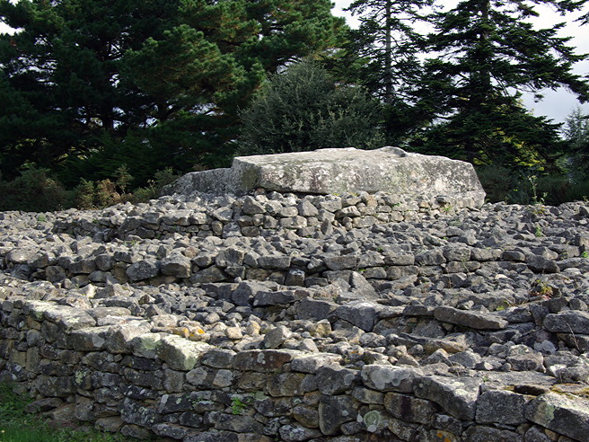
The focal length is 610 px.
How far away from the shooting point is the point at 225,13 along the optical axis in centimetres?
1807

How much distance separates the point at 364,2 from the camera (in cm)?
1846

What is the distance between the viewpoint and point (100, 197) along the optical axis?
13.6 metres

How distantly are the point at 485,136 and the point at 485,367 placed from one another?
40.7 feet

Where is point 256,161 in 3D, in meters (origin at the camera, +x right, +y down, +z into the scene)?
(-0.57, -0.89, 9.01)

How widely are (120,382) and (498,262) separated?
3395mm

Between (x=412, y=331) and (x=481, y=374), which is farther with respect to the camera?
(x=412, y=331)

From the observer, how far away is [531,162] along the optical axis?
15.0 m

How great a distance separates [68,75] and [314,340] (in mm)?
18763

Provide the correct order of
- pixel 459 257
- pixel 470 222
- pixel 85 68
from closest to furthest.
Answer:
pixel 459 257 → pixel 470 222 → pixel 85 68

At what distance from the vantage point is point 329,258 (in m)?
5.47

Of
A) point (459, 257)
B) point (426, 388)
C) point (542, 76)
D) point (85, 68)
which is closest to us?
point (426, 388)

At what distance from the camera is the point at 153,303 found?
16.9 feet

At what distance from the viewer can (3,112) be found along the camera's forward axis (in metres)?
19.1

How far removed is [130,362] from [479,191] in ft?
24.1

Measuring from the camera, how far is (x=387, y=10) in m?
18.0

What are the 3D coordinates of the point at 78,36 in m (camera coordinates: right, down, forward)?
(-7.05, -6.02, 19.78)

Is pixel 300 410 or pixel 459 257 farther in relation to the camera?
pixel 459 257

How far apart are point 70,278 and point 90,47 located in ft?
55.7

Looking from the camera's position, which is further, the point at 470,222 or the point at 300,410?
the point at 470,222

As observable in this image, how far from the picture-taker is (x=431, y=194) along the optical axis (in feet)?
30.5

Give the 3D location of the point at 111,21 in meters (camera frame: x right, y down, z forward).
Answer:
(-6.21, -6.79, 20.59)

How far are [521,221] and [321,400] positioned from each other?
4.95m
